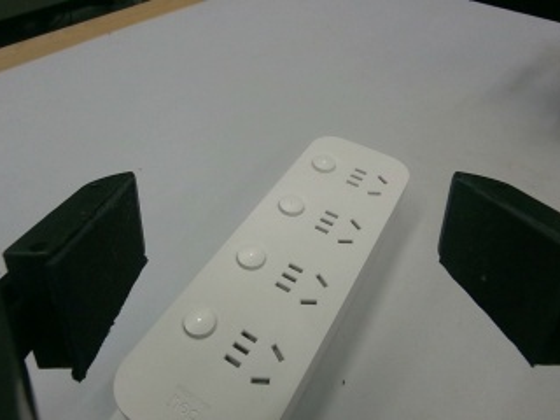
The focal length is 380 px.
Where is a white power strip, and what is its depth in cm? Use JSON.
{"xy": [221, 363], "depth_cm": 16.0}
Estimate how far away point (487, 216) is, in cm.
8.6
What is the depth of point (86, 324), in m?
0.07
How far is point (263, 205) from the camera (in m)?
0.22
